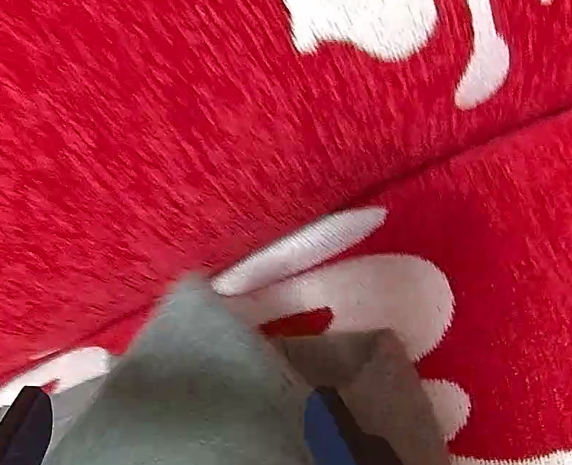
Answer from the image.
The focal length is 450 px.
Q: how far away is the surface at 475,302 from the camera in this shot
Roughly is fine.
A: About 0.17 meters.
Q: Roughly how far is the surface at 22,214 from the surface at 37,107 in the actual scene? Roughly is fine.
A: It comes to 0.05 meters.
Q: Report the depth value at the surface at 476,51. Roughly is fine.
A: 0.15 meters.
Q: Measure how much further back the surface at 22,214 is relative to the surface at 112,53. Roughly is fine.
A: 0.03 meters more distance.
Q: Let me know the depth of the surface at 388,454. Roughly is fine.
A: The camera is 0.09 meters from the surface at 388,454.
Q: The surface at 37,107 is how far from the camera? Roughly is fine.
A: The surface at 37,107 sits about 0.14 meters away.
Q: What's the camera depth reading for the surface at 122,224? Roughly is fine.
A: It's about 0.18 meters away.
